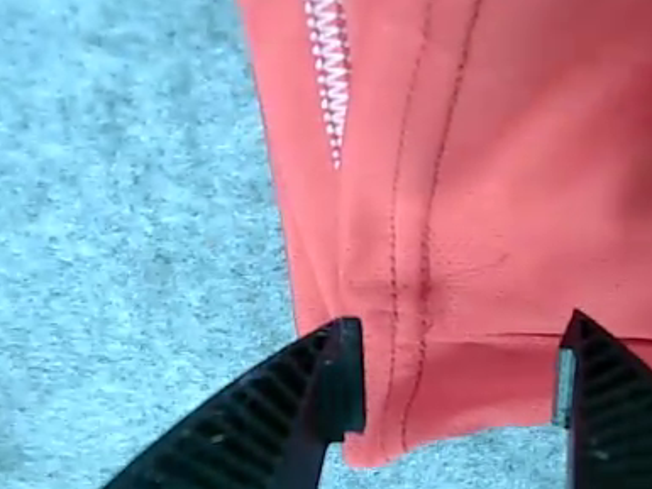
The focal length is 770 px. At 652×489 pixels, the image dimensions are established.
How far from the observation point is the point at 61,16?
0.436ft

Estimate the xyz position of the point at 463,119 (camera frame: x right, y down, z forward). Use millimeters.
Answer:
(24, -22, 132)

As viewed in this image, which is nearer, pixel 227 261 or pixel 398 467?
pixel 227 261

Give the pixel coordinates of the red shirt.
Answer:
(630,71)

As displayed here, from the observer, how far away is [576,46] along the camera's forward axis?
12.5 centimetres

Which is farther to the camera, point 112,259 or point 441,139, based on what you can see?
point 112,259

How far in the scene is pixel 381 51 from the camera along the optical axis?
0.124m

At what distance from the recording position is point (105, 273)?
170mm

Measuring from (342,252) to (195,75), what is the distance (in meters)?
0.043

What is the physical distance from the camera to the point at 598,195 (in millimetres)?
143

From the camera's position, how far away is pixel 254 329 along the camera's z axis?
0.179m

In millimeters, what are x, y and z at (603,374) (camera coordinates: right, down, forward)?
(39, 19, 107)

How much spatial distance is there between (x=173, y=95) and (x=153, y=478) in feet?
0.239

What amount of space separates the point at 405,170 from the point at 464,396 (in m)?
0.065

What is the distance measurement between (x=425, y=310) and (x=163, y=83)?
69 mm

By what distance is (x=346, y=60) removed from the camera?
0.417 ft

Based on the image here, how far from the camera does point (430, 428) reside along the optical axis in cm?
18.5

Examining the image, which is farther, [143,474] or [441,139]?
[441,139]
